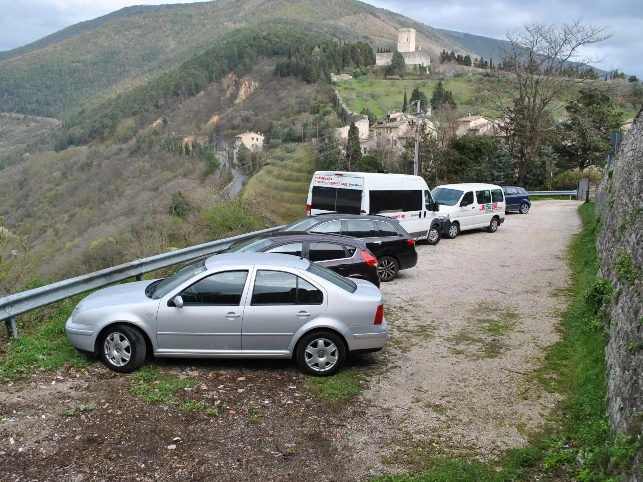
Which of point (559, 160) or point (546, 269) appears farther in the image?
point (559, 160)

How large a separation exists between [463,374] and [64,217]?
74.7m

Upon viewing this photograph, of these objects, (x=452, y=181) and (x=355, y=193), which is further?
(x=452, y=181)

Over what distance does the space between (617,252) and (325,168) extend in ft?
161

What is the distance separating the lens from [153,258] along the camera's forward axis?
9.60m

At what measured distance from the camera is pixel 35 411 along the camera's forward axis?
17.2ft

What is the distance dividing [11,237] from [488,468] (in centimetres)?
937

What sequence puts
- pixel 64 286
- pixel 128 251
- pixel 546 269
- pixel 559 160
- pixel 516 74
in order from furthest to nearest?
pixel 559 160, pixel 516 74, pixel 128 251, pixel 546 269, pixel 64 286

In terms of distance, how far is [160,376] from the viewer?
242 inches

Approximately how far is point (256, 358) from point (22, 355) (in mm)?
2964

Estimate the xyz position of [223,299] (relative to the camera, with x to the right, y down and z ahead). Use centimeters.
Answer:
(-121, 72, 624)

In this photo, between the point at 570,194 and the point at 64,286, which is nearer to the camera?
the point at 64,286

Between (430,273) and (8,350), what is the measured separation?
963 centimetres

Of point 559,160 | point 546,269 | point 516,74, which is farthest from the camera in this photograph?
point 559,160

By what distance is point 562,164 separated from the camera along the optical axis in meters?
46.6

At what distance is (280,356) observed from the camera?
6.35 metres

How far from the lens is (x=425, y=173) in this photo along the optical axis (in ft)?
126

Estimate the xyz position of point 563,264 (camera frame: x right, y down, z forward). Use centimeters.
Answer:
(678, 66, 1443)

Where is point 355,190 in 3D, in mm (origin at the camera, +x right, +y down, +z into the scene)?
(1012, -1526, 15409)

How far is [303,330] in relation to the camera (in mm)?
6294

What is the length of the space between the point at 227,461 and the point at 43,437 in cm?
179

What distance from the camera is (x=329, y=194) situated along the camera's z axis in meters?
15.8

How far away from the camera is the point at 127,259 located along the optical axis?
61.5 feet
